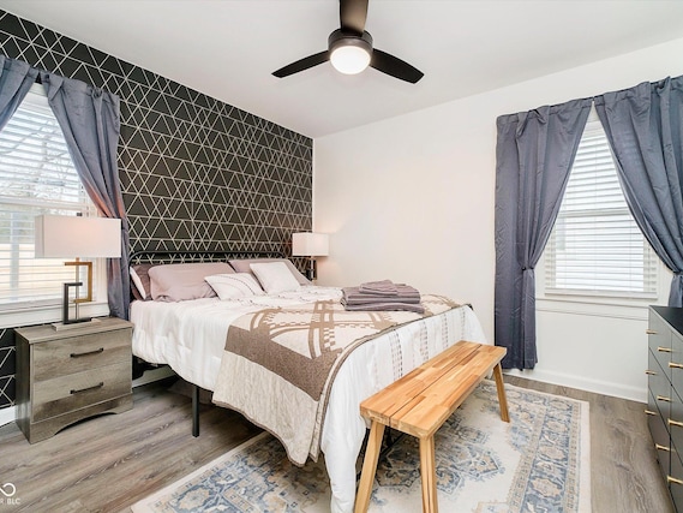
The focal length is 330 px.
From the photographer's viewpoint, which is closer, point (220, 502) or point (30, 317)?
point (220, 502)

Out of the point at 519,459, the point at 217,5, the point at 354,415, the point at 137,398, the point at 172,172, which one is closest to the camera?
the point at 354,415

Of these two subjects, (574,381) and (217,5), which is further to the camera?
(574,381)

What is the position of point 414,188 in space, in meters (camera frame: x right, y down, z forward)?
(0.83, -0.77, 3.73)

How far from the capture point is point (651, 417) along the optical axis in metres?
1.82

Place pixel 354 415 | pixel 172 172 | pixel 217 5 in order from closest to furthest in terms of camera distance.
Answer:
pixel 354 415, pixel 217 5, pixel 172 172

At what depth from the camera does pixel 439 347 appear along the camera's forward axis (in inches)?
84.1

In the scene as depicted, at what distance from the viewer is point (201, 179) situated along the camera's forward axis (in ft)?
11.1

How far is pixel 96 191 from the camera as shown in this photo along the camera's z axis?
2638mm

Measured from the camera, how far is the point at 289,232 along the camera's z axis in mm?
4388

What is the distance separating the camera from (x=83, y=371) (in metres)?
2.24

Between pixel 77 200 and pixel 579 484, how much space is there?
373cm

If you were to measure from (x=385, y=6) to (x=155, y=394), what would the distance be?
3.30 meters

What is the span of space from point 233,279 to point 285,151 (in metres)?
2.04

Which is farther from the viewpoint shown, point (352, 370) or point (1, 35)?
point (1, 35)

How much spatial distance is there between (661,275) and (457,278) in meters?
1.57

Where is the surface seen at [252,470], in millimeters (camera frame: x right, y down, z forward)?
(-455, 1104, 1751)

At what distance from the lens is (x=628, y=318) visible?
101 inches

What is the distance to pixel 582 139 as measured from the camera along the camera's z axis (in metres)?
2.76

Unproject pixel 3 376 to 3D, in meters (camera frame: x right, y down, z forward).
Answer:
(-2.23, 0.79, 2.31)

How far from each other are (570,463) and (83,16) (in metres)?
4.07

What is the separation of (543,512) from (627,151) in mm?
2580

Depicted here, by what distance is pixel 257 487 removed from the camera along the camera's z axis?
5.32 ft
